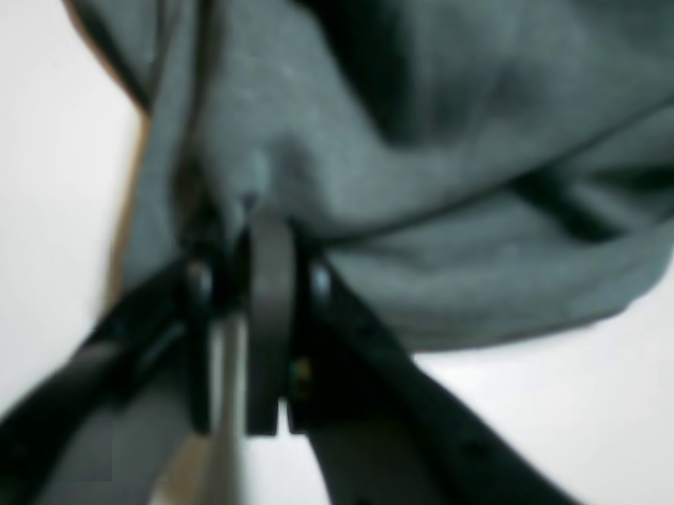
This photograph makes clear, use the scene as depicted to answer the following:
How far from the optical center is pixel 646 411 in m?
0.155

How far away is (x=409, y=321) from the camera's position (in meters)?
0.133

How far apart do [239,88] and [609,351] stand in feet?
0.408

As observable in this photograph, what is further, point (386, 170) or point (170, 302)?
point (386, 170)

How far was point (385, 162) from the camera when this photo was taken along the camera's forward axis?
135 millimetres

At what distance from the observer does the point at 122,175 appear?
147mm

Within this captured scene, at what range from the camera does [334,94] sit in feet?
0.448

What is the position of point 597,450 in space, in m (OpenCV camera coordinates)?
(0.068, 0.053, 0.148)

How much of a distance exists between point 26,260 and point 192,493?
0.260ft

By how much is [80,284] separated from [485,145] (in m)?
0.112

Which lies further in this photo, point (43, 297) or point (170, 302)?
point (43, 297)

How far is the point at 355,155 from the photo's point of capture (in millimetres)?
133

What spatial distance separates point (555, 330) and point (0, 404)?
15.2cm

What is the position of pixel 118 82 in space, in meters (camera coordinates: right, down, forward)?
(-0.070, -0.055, 0.159)

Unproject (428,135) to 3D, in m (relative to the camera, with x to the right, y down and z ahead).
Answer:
(0.021, -0.029, 0.136)

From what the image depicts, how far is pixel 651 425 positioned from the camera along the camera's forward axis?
0.153m

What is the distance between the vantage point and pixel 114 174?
0.147 meters

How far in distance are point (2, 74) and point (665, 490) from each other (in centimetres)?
22.6

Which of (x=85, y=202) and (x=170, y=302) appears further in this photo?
(x=85, y=202)

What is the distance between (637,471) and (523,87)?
0.104m

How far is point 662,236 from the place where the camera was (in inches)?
5.94
